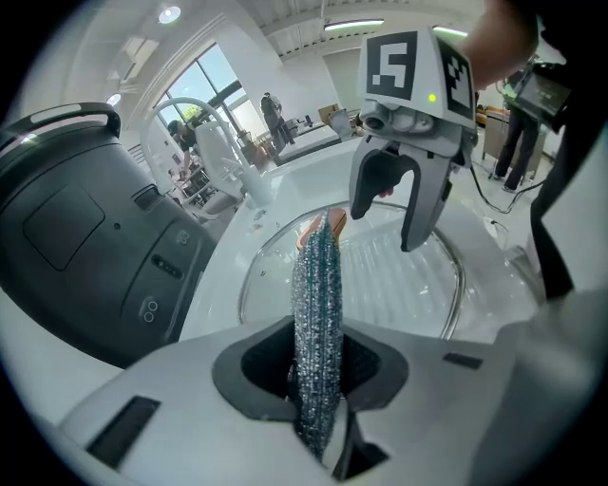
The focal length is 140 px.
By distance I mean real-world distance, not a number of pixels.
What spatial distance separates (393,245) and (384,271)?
0.049 meters

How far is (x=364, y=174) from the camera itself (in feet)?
0.520

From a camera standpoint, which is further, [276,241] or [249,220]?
[249,220]

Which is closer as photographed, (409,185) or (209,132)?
(409,185)

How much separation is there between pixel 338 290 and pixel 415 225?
0.099 metres

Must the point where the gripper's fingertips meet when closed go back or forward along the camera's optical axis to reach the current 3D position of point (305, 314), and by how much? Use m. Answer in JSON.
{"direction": "back", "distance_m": 0.044}

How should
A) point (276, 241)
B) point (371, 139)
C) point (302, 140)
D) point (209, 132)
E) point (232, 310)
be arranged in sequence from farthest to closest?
point (302, 140) → point (209, 132) → point (276, 241) → point (232, 310) → point (371, 139)

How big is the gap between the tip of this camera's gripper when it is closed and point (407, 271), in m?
0.138

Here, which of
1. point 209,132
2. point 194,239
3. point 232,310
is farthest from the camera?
point 209,132

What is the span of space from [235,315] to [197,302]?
96 mm

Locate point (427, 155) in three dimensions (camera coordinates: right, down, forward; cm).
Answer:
(10.0, -7.2, 8.5)

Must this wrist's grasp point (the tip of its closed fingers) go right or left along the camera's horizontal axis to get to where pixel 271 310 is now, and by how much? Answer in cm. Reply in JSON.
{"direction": "left", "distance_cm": 5.8}

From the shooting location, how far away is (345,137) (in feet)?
12.337

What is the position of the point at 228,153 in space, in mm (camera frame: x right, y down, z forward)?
(-584, -673, 891)

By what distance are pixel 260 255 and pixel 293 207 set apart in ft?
0.938

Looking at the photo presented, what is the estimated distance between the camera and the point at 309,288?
0.228 ft

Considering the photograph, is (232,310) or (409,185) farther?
(409,185)

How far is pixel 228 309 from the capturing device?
19.2 centimetres

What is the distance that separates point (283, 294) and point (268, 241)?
12.0 cm

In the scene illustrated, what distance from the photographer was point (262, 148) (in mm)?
3996

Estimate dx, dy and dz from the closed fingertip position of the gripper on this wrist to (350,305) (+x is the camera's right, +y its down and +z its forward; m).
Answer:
(0.051, 0.031, 0.067)

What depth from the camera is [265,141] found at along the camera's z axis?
388.2 centimetres

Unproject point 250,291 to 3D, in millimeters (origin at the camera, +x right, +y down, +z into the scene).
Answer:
(-88, 78, 210)

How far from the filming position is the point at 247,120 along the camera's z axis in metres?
3.599

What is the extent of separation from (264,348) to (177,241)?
0.437 metres

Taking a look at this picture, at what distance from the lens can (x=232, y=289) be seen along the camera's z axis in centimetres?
21.9

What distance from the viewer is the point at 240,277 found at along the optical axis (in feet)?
0.760
